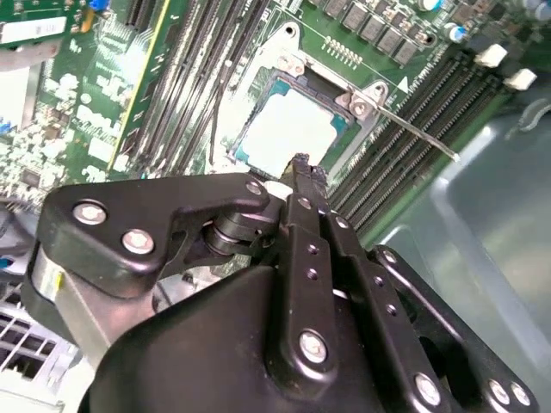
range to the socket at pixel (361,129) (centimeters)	19.4
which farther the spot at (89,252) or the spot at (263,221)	spot at (263,221)
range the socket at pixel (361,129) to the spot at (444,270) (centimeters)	8.8
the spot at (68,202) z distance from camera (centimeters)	6.9
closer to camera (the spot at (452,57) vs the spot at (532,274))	spot at (532,274)
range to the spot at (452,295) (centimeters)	16.2
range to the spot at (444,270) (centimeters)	17.3
